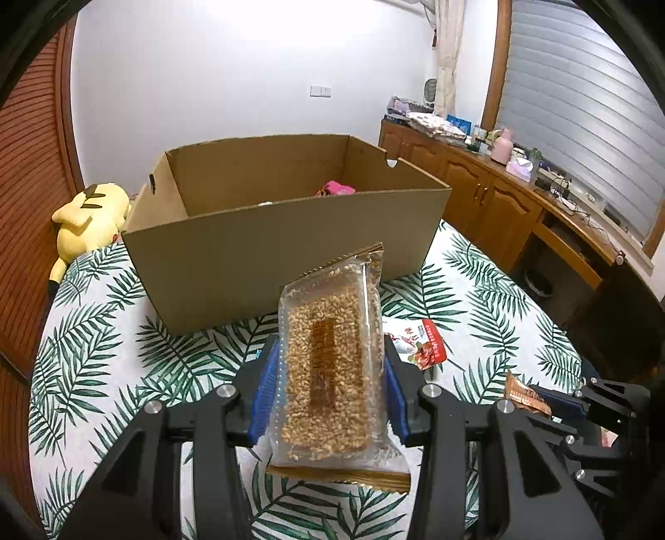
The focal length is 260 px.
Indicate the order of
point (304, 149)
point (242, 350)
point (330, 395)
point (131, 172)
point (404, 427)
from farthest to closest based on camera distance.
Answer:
1. point (131, 172)
2. point (304, 149)
3. point (242, 350)
4. point (330, 395)
5. point (404, 427)

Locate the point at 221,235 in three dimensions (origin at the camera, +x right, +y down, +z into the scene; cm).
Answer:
(-7.6, -2.8, 16.5)

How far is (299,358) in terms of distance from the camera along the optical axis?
10.1cm

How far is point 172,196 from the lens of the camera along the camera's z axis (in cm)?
28.6

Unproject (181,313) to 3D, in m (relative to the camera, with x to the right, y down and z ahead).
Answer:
(-0.132, 0.034, 0.197)

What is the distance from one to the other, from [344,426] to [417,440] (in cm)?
2.6

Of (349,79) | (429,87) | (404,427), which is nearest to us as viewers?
(404,427)

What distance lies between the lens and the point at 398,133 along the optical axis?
1.79 m

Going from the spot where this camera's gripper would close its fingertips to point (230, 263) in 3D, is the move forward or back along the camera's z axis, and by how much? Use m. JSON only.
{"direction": "forward", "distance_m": 0.055}

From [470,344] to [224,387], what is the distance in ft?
0.84

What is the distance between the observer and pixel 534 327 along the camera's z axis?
0.877 feet

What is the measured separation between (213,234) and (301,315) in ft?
0.32

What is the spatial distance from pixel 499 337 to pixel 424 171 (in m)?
0.22

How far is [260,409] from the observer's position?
0.07 metres

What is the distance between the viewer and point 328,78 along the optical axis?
5.042ft

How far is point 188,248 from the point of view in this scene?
15.9 centimetres

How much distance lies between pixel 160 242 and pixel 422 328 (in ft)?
0.82

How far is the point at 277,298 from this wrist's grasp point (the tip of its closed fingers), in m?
0.12

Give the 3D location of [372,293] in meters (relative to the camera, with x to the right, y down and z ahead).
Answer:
(0.017, 0.007, 0.105)

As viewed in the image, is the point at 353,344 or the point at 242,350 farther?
the point at 242,350

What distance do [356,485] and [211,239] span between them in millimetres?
206

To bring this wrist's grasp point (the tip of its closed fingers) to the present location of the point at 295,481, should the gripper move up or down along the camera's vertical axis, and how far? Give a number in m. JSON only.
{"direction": "down", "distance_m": 0.112}

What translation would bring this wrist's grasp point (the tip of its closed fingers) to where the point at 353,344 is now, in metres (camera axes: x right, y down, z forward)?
(0.009, -0.009, -0.037)

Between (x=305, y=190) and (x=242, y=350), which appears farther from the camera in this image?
(x=305, y=190)

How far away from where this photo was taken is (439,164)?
1.50 meters

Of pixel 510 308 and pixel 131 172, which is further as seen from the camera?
pixel 131 172

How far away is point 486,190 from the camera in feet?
3.99
